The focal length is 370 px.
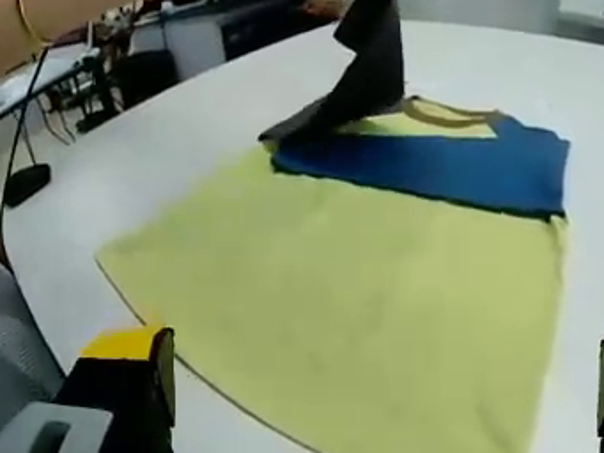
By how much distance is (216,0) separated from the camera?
8.433 feet

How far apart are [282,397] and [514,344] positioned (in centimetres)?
14.2

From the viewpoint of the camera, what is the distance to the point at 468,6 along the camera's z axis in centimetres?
212.5

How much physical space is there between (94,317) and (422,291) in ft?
0.848

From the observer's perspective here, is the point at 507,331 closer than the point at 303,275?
Yes

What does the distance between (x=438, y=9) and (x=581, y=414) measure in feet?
9.318

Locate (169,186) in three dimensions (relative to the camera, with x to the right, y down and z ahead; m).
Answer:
(-0.154, -0.040, 0.410)

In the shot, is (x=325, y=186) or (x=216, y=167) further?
(x=216, y=167)

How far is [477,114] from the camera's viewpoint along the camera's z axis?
429mm

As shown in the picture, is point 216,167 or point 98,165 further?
point 98,165

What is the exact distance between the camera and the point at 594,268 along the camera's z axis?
0.714 ft

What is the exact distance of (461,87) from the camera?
519 mm

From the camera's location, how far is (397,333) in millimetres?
224

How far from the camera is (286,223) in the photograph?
32.6 cm

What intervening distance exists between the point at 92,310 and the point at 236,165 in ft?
0.744

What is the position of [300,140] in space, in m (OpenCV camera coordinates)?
(-0.003, -0.100, 0.430)

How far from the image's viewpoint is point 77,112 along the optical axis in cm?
328.0
